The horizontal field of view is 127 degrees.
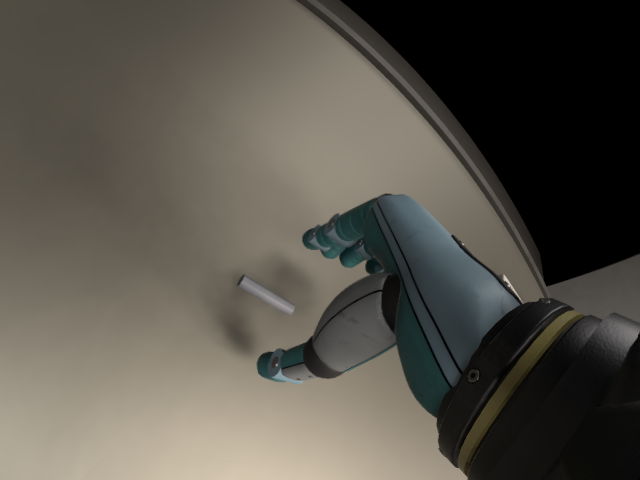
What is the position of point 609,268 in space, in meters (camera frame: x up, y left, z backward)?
(-0.519, -5.270, -3.353)

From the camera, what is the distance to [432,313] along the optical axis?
76 millimetres

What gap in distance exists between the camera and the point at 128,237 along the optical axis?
0.158 m

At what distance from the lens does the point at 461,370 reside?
0.206 feet

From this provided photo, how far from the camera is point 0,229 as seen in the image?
100 mm

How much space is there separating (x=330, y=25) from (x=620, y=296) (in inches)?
230.28

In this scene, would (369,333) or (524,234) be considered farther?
(524,234)

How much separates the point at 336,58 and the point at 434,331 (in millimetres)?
459

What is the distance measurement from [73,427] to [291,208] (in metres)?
0.233

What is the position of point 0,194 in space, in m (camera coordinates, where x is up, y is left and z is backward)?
(0.030, 0.207, -0.102)

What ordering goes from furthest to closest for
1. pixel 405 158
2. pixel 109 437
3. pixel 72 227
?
1. pixel 405 158
2. pixel 72 227
3. pixel 109 437

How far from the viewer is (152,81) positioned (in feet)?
0.648

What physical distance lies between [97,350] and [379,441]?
242mm

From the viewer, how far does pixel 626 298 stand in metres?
2.817

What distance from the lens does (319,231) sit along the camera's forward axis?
193mm

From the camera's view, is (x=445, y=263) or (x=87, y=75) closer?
(x=445, y=263)

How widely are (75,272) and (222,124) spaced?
6.67 inches

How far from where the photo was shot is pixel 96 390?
115mm

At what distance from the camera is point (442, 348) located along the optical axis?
69mm

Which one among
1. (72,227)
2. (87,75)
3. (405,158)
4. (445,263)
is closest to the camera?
(445,263)

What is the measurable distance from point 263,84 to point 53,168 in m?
0.224

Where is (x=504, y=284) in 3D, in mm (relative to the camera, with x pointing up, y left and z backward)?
(-14, -57, -75)

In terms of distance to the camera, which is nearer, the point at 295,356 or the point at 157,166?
the point at 295,356
